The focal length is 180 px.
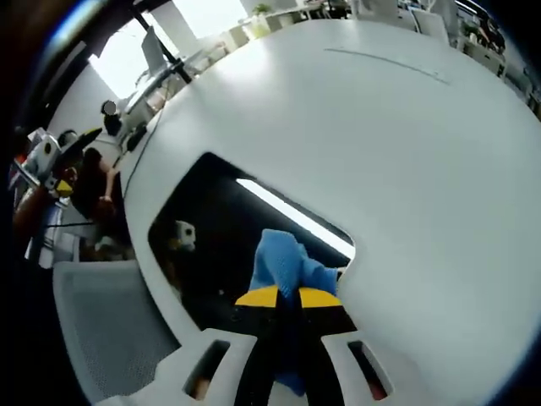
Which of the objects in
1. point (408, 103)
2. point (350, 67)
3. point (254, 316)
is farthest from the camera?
point (350, 67)

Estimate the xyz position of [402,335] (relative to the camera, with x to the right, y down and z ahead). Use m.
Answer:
(0.096, 0.101, 0.088)

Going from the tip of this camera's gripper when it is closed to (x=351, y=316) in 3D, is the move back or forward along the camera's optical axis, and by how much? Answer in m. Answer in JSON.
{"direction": "back", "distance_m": 0.018}

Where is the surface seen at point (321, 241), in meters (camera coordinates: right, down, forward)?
(0.032, 0.027, 0.136)

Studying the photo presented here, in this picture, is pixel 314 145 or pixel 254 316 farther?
pixel 314 145

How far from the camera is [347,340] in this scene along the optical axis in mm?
52

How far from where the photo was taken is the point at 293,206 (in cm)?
15.5

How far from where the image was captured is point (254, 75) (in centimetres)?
31.0

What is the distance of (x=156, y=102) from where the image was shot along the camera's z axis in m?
2.418

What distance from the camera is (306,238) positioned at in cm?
14.1

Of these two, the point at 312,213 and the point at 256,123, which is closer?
the point at 312,213

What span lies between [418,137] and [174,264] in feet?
1.031

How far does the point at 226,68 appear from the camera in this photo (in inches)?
15.94

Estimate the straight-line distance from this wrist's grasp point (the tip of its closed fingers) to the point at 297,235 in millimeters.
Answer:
36

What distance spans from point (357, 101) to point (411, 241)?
18.3cm

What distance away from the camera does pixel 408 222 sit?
122mm

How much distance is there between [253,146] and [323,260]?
15.4 centimetres

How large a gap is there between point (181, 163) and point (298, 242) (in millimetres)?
228

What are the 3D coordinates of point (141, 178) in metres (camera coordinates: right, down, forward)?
(-0.300, -0.063, 0.295)

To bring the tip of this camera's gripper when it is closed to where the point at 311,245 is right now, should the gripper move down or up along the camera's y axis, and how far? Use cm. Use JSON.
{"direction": "up", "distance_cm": 2.5}

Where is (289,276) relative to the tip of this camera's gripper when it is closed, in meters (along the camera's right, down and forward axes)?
(-0.006, -0.012, -0.022)

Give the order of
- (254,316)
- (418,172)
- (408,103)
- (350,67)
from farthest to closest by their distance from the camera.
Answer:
(350,67) → (408,103) → (418,172) → (254,316)

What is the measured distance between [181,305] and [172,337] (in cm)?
5.6

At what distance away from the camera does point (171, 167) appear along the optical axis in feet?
0.848

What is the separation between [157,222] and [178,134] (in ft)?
0.655

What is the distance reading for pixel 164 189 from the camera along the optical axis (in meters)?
0.240

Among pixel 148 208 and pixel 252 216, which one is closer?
pixel 252 216
